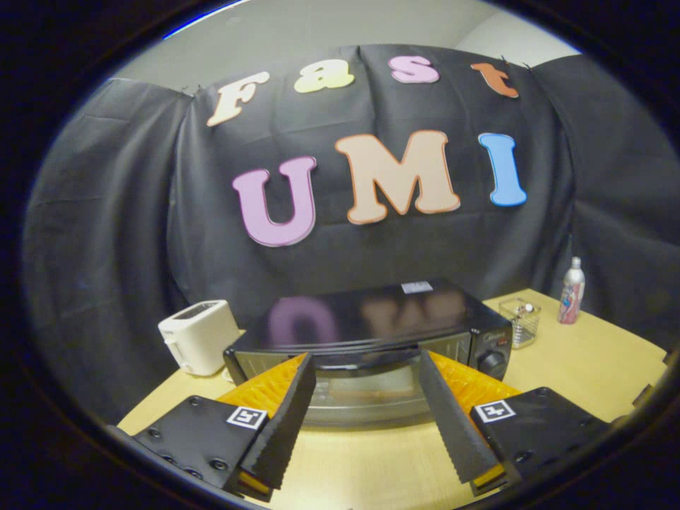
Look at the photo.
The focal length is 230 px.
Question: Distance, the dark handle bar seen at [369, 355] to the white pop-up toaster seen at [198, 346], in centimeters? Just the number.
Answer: 44.2

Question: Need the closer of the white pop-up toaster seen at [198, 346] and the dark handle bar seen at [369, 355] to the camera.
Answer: dark handle bar

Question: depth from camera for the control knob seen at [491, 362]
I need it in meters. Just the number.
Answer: 0.193

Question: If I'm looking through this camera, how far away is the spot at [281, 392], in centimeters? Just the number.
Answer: 9.0

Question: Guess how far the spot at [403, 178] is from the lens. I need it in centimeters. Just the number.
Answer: 63.9

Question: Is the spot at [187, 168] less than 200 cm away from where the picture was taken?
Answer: Yes

